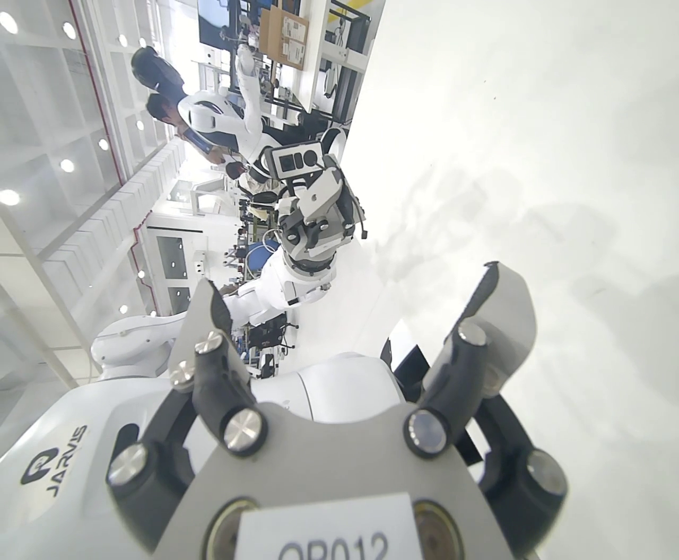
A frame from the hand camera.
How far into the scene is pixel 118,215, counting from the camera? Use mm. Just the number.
3814

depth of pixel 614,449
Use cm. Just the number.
14.8

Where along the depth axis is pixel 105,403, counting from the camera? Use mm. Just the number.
346

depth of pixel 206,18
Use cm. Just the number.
329.9

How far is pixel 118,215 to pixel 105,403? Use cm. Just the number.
499.2

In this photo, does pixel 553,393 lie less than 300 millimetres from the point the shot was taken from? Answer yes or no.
Yes.

